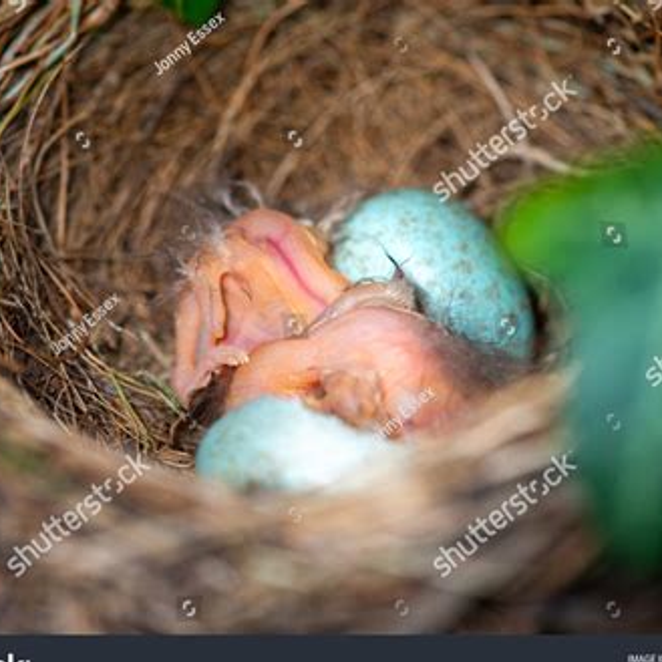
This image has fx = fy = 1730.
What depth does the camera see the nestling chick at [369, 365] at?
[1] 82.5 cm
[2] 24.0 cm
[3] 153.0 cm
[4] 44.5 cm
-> 2
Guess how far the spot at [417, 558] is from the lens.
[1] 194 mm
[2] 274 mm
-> 1
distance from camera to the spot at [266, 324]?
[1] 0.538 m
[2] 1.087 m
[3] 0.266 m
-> 3
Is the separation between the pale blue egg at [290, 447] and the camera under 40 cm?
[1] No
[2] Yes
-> 2
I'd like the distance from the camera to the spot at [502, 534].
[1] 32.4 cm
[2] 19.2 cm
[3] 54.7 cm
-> 2
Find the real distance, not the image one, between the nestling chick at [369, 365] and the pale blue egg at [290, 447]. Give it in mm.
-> 22 mm
